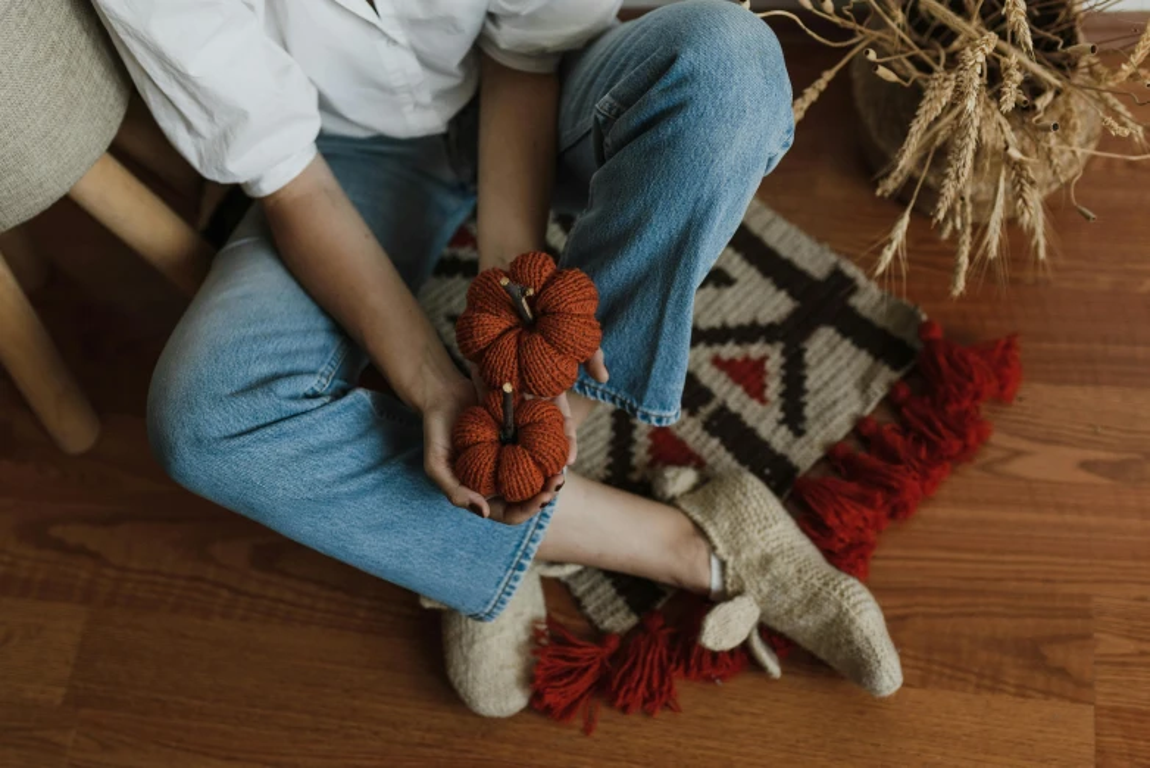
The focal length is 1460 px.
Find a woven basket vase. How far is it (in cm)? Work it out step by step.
Location: (897, 119)
Endpoints: (859, 119), (1080, 164)
Apparent span = sqrt((1080 - 859)**2 + (164 - 119)**2) = 226 px
Real span ~ 23.2 cm
Depth = focal length * real span / apparent span = 1460 * 23.2 / 226 = 149.9 cm
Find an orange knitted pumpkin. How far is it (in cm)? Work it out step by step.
Location: (530, 325)
Endpoints: (459, 347), (597, 303)
Apparent span = sqrt((597 - 459)**2 + (347 - 303)**2) = 145 px
Real span ~ 11.1 cm
Depth = focal length * real span / apparent span = 1460 * 11.1 / 145 = 111.8 cm
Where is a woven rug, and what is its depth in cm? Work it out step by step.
Location: (769, 421)
Endpoints: (536, 681), (919, 315)
Apparent span = sqrt((919 - 536)**2 + (681 - 315)**2) = 530 px
Real span ~ 55.3 cm
Depth = focal length * real span / apparent span = 1460 * 55.3 / 530 = 152.3 cm
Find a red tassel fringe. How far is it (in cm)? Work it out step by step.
Location: (822, 520)
Endpoints: (553, 718), (1016, 361)
Apparent span = sqrt((1016 - 553)**2 + (718 - 361)**2) = 585 px
Real span ~ 58.3 cm
Depth = focal length * real span / apparent span = 1460 * 58.3 / 585 = 145.5 cm
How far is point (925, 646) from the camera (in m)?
1.417
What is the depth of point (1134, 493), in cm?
144.5
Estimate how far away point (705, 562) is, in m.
1.399
